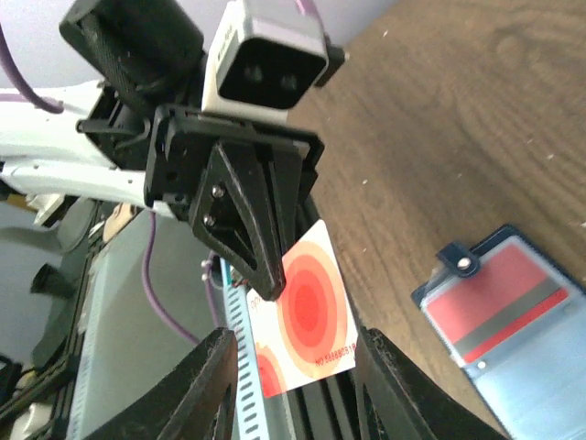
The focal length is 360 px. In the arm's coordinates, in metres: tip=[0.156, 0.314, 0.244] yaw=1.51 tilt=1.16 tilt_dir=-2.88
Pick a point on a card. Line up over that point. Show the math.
Card: at (304, 330)
Where the gripper would land: (355, 372)
Error right in the image ≈ -0.025 m
Error up in the image ≈ 0.021 m
Image right, in the arm's axes = (cos(yaw), sin(yaw)) = (cos(1.51), sin(1.51)) = (0.061, 0.998)
Image up, in the arm's axes = (-sin(yaw), cos(yaw)) = (-0.998, 0.061)
Move = error right × image right + error up × image up = -0.025 × (0.061, 0.998) + 0.021 × (-0.998, 0.061) = (-0.022, -0.024) m
Goal = tip + move = (0.156, 0.314) + (-0.022, -0.024) = (0.134, 0.290) m
Length of the move = √((-0.022)² + (-0.024)²) = 0.033 m
Lined up before moving (within 0.02 m)? 0.033 ≥ 0.02, so no
